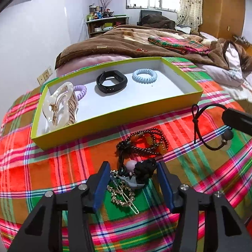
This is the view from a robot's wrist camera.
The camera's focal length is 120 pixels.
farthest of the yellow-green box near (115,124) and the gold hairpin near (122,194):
The yellow-green box.
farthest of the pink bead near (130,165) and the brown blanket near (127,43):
The brown blanket.
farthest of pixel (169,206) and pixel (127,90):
Pixel (127,90).
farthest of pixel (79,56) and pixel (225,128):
Pixel (79,56).
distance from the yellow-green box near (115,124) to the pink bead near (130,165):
62 mm.
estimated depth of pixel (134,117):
163 mm.
